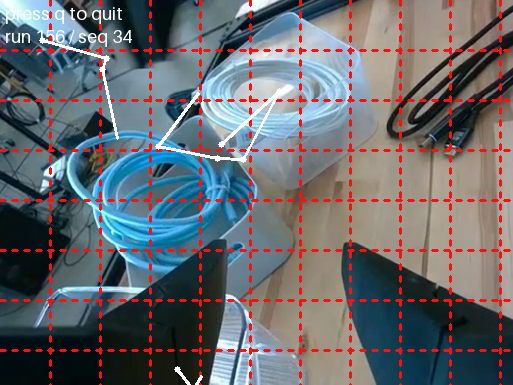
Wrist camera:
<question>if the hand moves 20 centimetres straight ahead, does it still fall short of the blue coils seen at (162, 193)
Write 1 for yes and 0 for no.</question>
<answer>1</answer>
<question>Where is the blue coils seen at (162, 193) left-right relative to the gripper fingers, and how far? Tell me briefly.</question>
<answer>Around 11.8 centimetres left.</answer>
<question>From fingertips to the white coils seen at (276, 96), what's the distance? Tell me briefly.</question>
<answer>My estimate: 38.7 centimetres.</answer>
